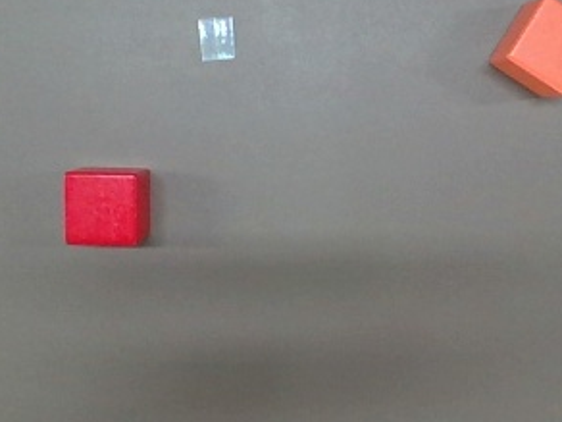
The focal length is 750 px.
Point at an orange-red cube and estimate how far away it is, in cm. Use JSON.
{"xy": [549, 47], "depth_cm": 49.1}
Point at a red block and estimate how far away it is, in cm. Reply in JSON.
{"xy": [102, 197], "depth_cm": 49.2}
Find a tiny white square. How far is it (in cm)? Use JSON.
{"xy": [214, 27], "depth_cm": 53.1}
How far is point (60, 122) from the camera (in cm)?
53.8
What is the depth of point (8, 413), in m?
0.57
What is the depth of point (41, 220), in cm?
54.7
